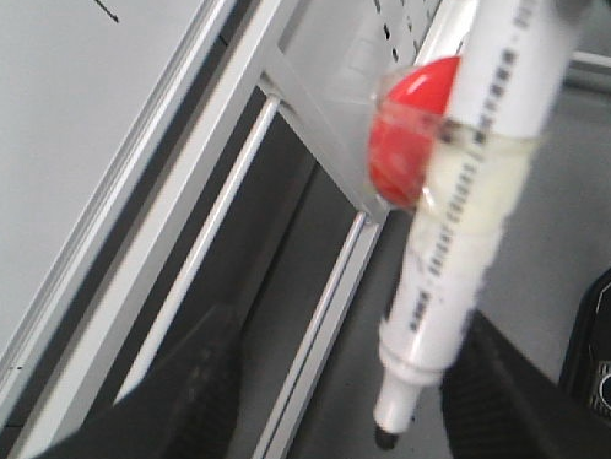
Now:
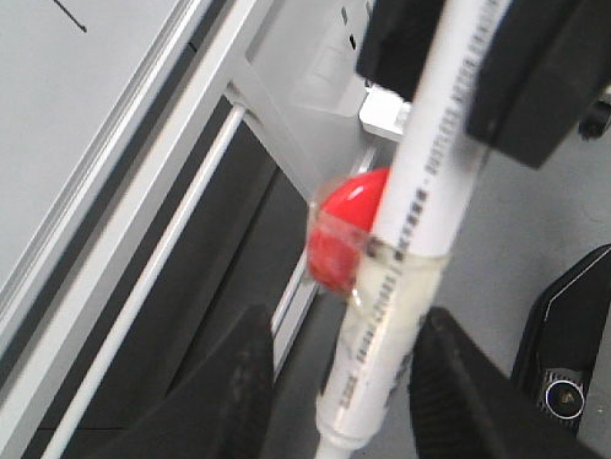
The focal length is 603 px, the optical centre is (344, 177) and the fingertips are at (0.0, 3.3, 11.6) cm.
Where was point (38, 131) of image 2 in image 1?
[74, 125]
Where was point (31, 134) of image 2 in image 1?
[66, 128]
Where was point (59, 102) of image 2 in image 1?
[94, 94]
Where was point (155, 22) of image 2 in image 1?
[183, 19]
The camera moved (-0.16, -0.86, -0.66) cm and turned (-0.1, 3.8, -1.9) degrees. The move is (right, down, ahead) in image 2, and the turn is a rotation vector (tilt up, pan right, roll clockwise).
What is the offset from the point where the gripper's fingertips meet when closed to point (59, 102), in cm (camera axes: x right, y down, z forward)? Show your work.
Same point in image 1: (94, 94)
Lens distortion: small
With the camera's turn undone = (94, 94) rotated by (0.1, -3.8, 1.9) degrees = (49, 81)
Parallax in y = 81 - 102 = -21 px
Pixels from centre = 81 - 177 = -96 px
Depth = (focal length · move down - pixels from centre · move ahead) / parallax = (603 · (-0.86) - (-96) · (-0.66)) / (-21) = (-518.58 - 63.36) / (-21) = -581.94 / (-21) = 27.7 cm
Right of the camera ≈ -12.9 cm
Down from the camera ≈ -3.4 cm
From the fingertips = (right, down, depth) - fingertips = (-12.9, -3.4, 27.7) - (0.0, 3.3, 11.6) = (-12.9, -6.7, 16.1) cm
Would the fingertips close on that exact spot? no
